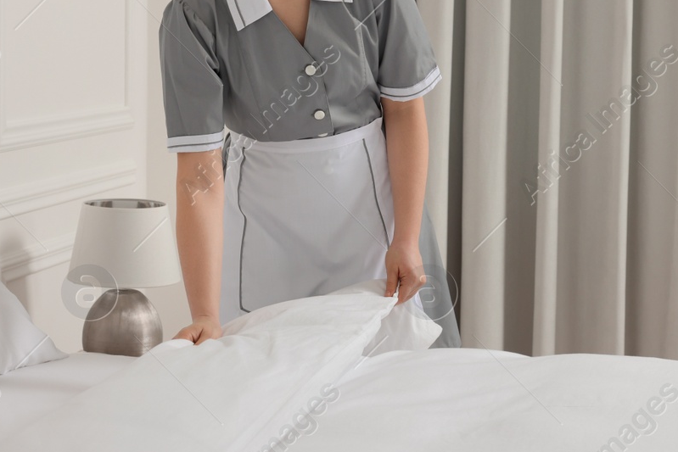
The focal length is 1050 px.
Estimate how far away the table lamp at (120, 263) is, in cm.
214.8
